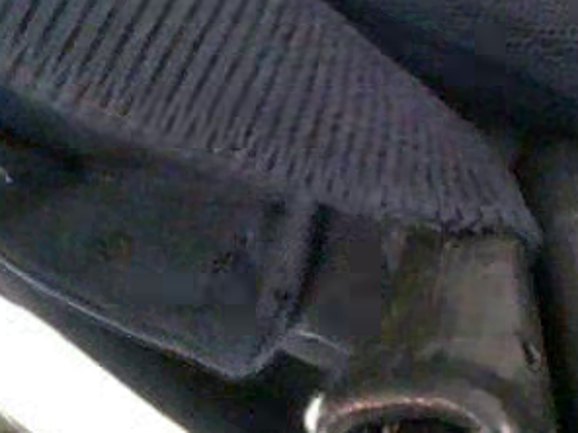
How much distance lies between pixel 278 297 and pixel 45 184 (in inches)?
1.62

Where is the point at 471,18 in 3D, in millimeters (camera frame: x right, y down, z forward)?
(19, -21, 80)

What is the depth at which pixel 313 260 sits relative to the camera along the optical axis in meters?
0.120

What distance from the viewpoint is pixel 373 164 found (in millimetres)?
67

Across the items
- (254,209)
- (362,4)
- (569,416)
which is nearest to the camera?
(569,416)

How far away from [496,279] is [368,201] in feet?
0.041

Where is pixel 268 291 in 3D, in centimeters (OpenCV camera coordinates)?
(-0.3, 1.1, 12.4)

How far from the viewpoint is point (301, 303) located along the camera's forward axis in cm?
12.3

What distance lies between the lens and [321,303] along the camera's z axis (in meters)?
0.122

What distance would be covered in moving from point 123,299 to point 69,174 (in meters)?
0.021

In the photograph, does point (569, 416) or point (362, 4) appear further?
point (362, 4)

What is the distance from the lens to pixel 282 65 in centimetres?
6.7

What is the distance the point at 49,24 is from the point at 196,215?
6.4 cm

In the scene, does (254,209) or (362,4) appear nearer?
(362,4)

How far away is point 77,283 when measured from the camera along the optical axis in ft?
0.433

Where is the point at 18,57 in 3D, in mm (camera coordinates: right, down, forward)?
(-21, -13, 65)

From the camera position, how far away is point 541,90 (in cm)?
8.3

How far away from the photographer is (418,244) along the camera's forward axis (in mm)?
65

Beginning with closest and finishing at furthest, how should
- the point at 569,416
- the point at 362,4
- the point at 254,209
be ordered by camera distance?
the point at 569,416 → the point at 362,4 → the point at 254,209

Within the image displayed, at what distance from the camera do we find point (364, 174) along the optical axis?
0.067 meters
